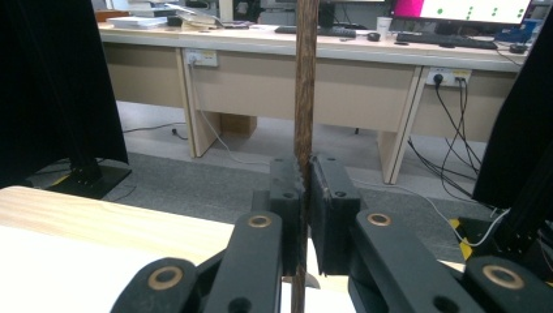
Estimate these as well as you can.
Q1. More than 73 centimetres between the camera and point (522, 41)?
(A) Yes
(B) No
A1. (A) Yes

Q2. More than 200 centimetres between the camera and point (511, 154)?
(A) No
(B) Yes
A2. (A) No

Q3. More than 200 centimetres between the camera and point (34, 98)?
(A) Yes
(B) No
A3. (B) No

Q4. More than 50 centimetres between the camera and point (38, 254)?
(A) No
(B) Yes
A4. (A) No

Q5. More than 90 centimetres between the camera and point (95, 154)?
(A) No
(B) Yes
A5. (B) Yes

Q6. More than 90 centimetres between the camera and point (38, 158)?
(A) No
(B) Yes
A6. (B) Yes

